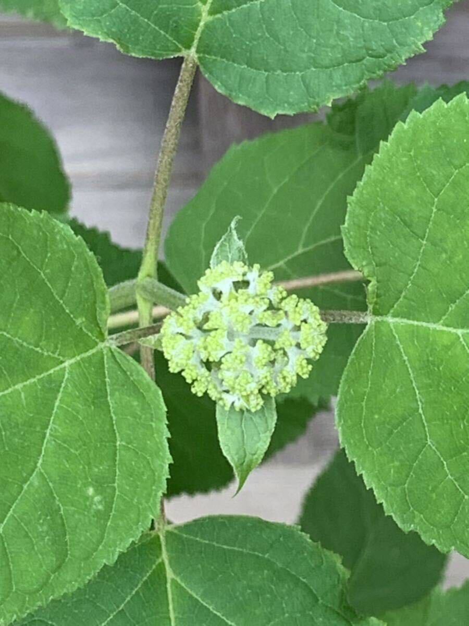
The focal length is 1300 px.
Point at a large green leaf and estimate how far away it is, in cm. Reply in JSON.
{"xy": [293, 211], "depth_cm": 39.5}
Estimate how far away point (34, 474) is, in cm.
30.1
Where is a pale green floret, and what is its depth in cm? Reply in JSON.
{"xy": [235, 341], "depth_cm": 29.6}
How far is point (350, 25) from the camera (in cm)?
31.2
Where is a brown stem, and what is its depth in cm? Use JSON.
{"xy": [161, 199], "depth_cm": 33.6}
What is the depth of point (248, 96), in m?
0.327
